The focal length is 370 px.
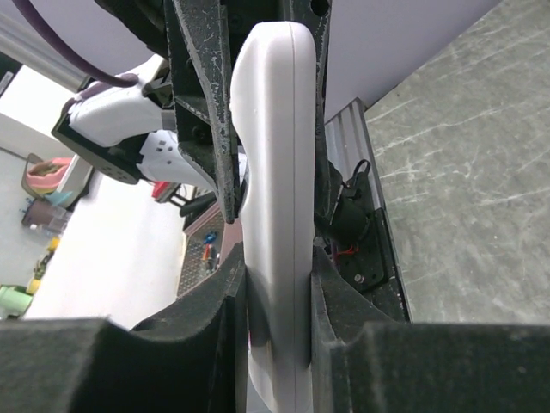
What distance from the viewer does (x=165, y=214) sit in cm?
275.3

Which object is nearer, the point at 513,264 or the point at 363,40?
the point at 513,264

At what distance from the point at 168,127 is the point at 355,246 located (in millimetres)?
299

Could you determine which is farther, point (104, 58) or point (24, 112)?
point (24, 112)

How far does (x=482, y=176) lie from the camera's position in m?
0.426

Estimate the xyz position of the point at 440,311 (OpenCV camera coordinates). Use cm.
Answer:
(18.0, 11.4, 39.3)

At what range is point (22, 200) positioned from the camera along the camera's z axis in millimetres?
2760

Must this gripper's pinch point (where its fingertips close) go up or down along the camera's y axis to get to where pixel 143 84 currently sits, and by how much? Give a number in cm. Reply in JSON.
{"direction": "up", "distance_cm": 12.4}

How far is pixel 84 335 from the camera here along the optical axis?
37 mm

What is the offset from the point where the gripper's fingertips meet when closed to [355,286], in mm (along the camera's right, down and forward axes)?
(104, 88, 344)

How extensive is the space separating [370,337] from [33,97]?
10.936 ft

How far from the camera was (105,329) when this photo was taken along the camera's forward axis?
40mm

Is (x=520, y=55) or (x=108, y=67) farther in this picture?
(x=108, y=67)

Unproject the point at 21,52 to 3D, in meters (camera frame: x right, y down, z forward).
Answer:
(-0.400, -0.242, 0.609)

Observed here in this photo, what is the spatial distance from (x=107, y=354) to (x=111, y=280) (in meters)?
2.618

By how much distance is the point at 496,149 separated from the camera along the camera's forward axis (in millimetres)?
427

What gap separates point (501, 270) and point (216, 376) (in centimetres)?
37.3

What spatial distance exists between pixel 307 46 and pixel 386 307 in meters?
0.414

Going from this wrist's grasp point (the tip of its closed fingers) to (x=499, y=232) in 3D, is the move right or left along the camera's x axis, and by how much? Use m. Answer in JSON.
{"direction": "right", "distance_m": 0.235}

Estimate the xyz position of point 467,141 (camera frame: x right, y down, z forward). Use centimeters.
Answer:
(25.0, -8.4, 46.6)

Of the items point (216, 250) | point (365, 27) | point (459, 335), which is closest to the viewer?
point (459, 335)

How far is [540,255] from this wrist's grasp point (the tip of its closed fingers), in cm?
31.5

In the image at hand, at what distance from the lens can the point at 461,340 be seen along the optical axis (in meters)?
0.031

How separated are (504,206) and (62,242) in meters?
2.653

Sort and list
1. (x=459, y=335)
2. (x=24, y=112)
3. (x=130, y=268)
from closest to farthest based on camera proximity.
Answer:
(x=459, y=335), (x=130, y=268), (x=24, y=112)

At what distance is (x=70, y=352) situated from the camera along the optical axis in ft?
0.116

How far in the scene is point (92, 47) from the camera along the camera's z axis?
0.633 m
